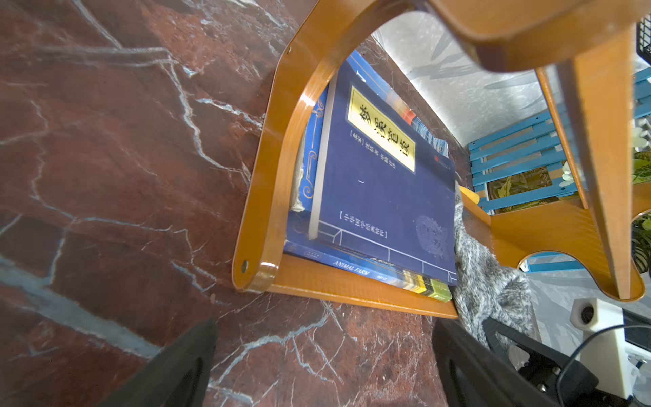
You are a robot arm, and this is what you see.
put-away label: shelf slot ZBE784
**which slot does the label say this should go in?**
it should go in shelf slot ZBE784.

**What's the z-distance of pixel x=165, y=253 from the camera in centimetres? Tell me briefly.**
Seen from the camera, pixel x=165, y=253 lies at a depth of 11.7 centimetres.

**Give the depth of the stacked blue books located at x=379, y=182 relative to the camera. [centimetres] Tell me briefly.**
From the lens, the stacked blue books located at x=379, y=182 is about 17.6 centimetres away.

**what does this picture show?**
a few books sit on an orange-brown wooden shelf on a dark reddish marbled surface, with a fuzzy grey cloth, a blue slatted fence and some greenery nearby.

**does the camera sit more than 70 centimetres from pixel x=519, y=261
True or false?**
False.

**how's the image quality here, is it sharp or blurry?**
mostly sharp, blurry up close

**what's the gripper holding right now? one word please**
nothing

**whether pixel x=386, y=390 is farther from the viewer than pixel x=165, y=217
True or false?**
True.

